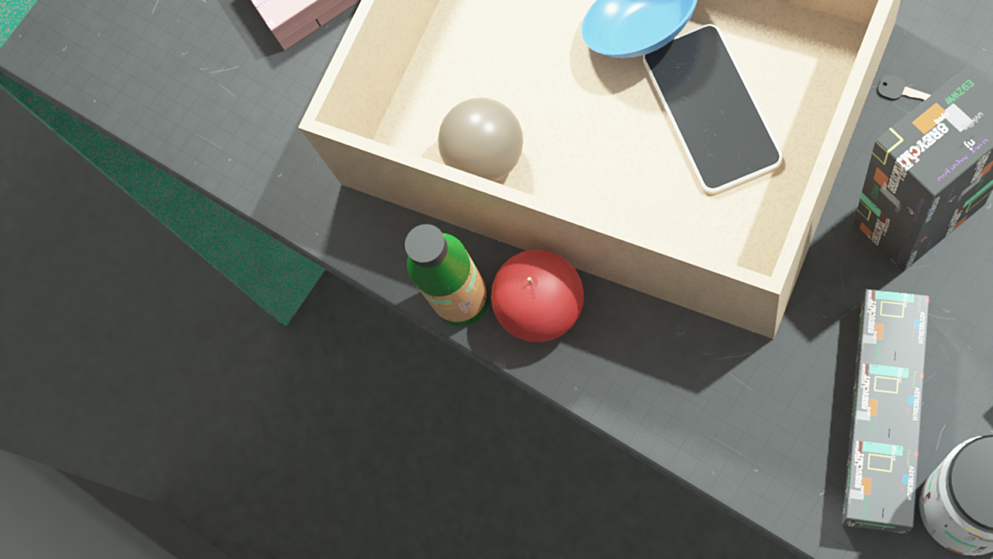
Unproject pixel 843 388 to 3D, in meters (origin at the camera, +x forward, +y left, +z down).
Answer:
(0.992, -0.273, 0.086)

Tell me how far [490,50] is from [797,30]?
0.27 metres

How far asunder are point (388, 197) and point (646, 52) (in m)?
0.25

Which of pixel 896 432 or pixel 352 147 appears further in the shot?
pixel 352 147

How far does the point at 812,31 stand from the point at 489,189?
33.7 centimetres

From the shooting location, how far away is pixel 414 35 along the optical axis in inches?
44.75

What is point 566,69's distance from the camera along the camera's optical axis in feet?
3.67

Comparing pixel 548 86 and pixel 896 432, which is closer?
pixel 896 432

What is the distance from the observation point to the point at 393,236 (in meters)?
1.10

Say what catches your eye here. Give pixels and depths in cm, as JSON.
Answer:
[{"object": "phone", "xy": [712, 109], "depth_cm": 107.3}, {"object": "bowl", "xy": [634, 25], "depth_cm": 111.0}]

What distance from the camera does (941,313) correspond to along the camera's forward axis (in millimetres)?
997

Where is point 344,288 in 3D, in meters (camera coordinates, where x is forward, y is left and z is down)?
(2.077, 0.250, 0.015)

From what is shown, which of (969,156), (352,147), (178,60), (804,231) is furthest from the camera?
(178,60)

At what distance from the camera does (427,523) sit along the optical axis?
1931mm

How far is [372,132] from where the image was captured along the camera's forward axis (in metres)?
1.12

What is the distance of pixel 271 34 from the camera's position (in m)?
1.19

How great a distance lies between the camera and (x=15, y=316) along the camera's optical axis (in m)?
2.17

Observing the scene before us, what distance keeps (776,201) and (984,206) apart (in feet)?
0.54
